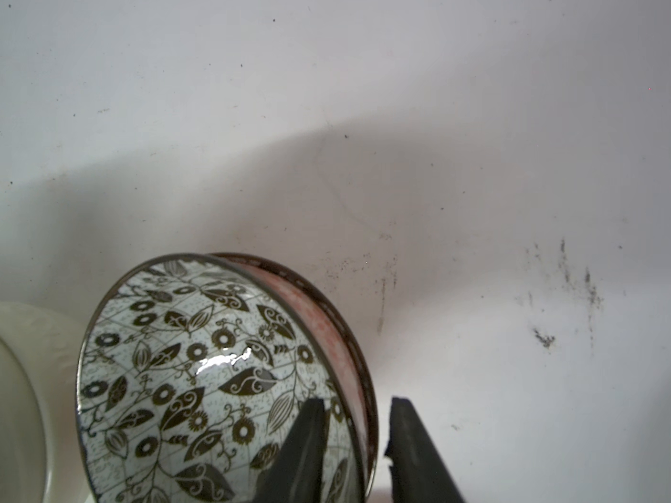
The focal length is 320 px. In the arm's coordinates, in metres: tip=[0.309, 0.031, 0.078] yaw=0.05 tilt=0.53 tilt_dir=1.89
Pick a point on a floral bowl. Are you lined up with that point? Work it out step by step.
Floral bowl: pixel (215, 339)
Going straight down, the gripper lands at: (360, 393)
Offset right in the image ≈ -0.070 m
Offset up in the image ≈ 0.007 m
Image right, in the arm's axes = (cos(yaw), sin(yaw)) = (cos(0.05), sin(0.05)) = (0.999, 0.050)
Image up, in the arm's axes = (-sin(yaw), cos(yaw)) = (-0.050, 0.999)
Move = offset right × image right + offset up × image up = -0.070 × (0.999, 0.050) + 0.007 × (-0.050, 0.999) = (-0.070, 0.003) m
Goal = tip + move = (0.309, 0.031) + (-0.070, 0.003) = (0.239, 0.034) m
Distance to move = √((-0.070)² + 0.003²) = 0.070 m
Lined up (within 0.02 m)? 0.070 ≥ 0.02, so no
